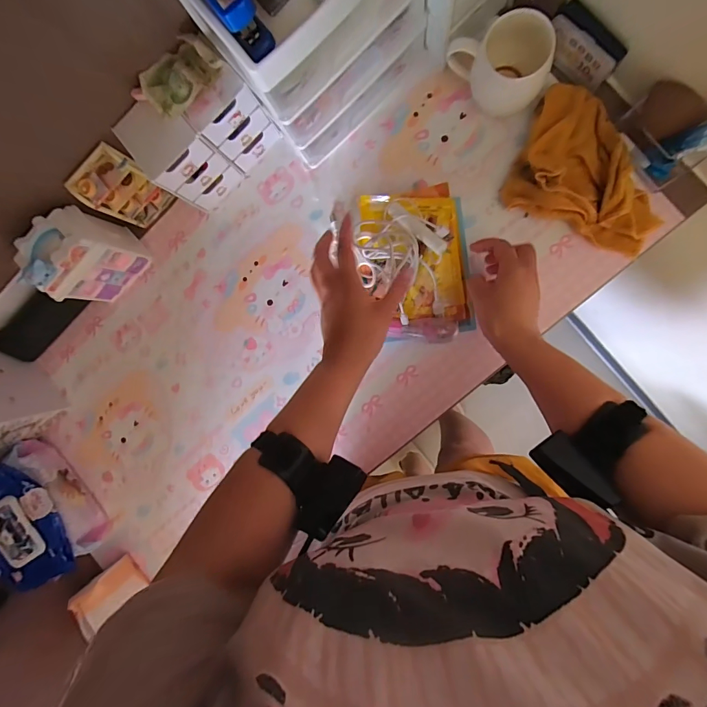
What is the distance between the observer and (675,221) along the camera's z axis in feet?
1.673

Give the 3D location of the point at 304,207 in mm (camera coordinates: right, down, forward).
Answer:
(-72, -214, 581)

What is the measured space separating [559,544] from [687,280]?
2.358ft

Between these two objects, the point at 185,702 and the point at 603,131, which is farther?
the point at 603,131

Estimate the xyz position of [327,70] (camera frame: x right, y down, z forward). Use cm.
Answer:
(-2.8, -30.4, 42.8)

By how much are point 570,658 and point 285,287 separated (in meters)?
0.520

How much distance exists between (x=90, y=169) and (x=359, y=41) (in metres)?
0.359

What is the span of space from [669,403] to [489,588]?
3.931 ft

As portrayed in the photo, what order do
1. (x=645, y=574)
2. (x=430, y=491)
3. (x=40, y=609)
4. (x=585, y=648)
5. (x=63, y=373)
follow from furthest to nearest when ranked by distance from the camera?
(x=63, y=373), (x=40, y=609), (x=430, y=491), (x=645, y=574), (x=585, y=648)

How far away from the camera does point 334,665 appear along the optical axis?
0.180m

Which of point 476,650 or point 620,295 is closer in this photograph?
point 476,650

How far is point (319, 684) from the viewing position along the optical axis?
0.173 m

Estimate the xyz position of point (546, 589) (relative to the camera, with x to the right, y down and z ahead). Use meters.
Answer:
(0.096, 0.118, 0.199)

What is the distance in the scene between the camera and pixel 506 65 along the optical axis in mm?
519

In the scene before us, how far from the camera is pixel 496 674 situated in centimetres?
16.6

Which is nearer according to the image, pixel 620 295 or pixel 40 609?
pixel 40 609

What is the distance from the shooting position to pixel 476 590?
0.206 m

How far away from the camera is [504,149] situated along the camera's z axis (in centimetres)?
53.2

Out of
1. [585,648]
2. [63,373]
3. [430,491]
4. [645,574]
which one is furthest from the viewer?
[63,373]

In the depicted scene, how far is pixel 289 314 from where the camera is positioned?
0.597 meters

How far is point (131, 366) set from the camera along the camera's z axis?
2.080 feet

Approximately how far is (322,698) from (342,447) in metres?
0.422

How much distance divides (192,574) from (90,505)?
0.468 m
